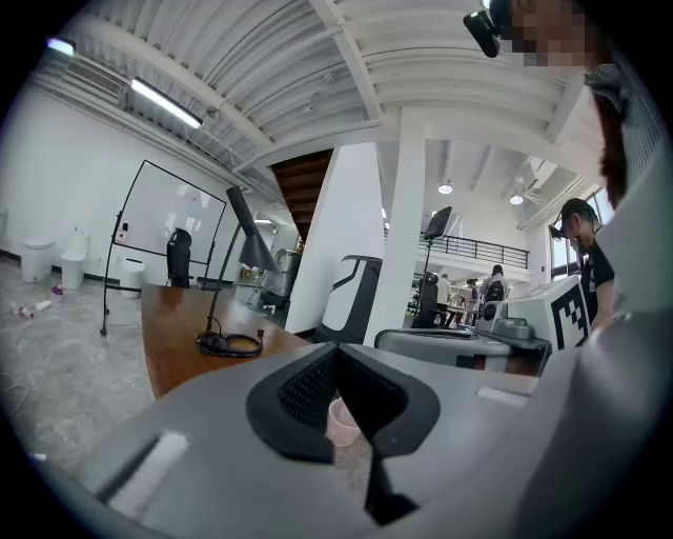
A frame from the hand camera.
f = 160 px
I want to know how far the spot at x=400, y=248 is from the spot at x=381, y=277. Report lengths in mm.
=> 230 mm
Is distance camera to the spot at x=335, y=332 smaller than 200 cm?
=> yes
